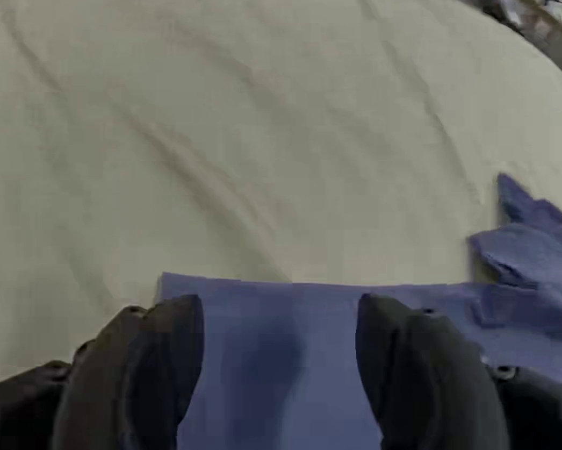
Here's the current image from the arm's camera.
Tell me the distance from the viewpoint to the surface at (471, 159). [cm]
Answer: 26.3 centimeters
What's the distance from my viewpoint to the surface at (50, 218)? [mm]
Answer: 142 millimeters
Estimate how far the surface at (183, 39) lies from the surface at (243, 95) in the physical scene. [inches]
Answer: 3.4 inches
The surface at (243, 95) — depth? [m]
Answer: 0.212 meters
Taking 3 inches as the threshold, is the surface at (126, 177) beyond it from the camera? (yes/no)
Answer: yes
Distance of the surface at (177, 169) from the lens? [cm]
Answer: 17.2 centimeters
